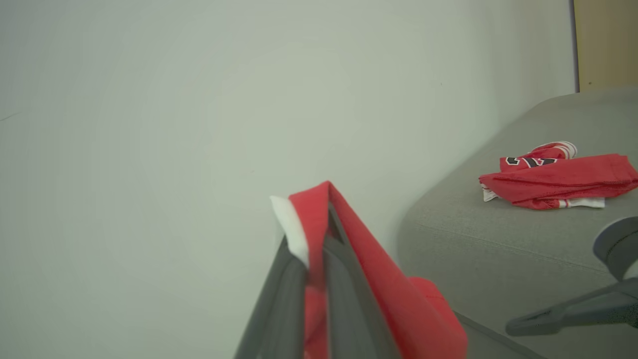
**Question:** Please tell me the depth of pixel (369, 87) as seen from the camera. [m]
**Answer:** 0.599

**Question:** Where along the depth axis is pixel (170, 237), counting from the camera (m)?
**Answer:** 0.431

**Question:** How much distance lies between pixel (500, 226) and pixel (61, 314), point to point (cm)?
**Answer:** 78.7

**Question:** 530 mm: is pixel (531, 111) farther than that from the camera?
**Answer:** Yep.

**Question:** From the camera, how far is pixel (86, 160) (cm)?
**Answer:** 35.7

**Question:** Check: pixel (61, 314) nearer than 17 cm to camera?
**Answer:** Nope.

